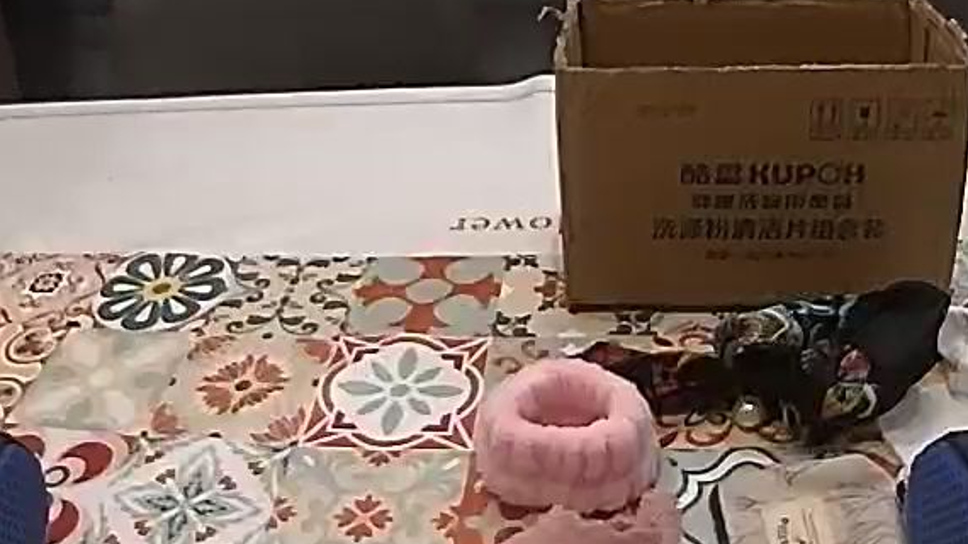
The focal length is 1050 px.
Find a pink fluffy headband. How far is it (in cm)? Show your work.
Pixel: (571, 434)
Endpoints: (474, 443), (657, 431)
Span in the image = √((657 - 474)² + (443 - 431)²) = 183 px
Actual span ≈ 8.3 cm
Distance = focal length · actual span / span in the image = 1050 · 8.3 / 183 = 47.6 cm
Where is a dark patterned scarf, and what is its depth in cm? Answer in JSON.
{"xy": [800, 344], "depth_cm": 48.0}
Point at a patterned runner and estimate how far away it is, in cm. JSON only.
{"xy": [182, 361], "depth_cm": 60.1}
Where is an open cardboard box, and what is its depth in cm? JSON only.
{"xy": [761, 148], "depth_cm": 54.9}
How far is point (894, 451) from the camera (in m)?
0.471
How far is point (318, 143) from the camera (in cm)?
87.2
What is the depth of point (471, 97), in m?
0.931
